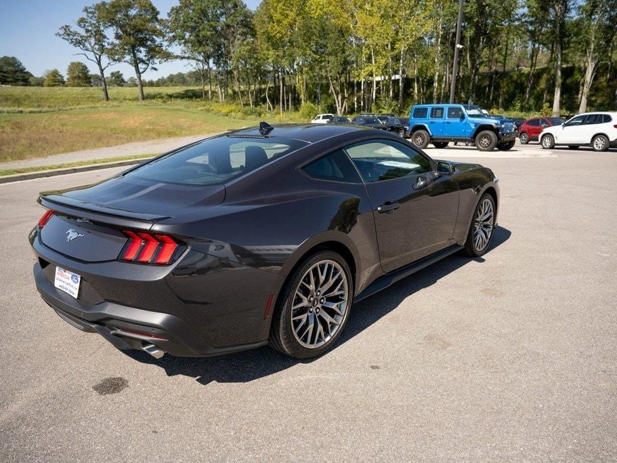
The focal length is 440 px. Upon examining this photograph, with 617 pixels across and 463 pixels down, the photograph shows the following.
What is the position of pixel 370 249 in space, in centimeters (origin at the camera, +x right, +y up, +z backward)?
(46, -13, -327)

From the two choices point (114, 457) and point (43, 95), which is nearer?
point (114, 457)

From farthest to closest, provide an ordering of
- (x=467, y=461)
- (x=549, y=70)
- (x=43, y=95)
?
(x=43, y=95) → (x=549, y=70) → (x=467, y=461)

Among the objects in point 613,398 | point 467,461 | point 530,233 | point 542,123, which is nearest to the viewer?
point 467,461

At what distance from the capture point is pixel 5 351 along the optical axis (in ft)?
10.3

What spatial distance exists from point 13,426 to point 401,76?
45.6m

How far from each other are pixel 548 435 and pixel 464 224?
2.59m

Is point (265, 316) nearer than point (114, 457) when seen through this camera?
No

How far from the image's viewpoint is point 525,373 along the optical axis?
108 inches

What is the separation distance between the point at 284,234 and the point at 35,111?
59622mm

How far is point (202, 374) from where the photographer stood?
9.35 ft

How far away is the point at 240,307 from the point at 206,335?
23 cm

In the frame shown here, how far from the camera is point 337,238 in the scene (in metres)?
2.95

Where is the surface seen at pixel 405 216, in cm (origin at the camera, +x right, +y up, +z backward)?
(79, 12, -360)

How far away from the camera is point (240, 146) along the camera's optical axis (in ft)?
11.3

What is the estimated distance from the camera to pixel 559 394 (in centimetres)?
252

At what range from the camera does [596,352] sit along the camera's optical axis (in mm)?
2961

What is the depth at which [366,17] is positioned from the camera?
3917 centimetres

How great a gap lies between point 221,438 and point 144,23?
8859cm

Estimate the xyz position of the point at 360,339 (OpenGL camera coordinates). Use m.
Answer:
(0.38, -0.79, -3.23)

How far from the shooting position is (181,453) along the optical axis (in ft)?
7.08

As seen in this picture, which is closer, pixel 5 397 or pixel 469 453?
pixel 469 453

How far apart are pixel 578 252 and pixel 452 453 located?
398 cm
